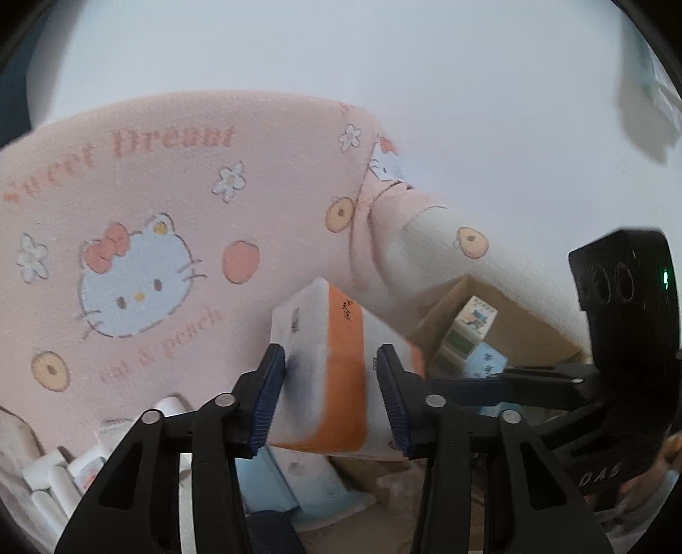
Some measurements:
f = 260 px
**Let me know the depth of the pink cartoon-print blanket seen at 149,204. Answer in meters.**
About 0.257 meters.

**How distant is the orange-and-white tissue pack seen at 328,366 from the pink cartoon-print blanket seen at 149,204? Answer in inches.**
About 12.1 inches.

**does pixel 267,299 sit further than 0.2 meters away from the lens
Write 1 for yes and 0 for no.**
1

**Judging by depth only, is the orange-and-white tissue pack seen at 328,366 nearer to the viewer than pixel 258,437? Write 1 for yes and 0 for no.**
0

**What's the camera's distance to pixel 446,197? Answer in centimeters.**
About 47.1 centimeters.

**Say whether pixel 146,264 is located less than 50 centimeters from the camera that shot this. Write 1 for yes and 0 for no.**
1

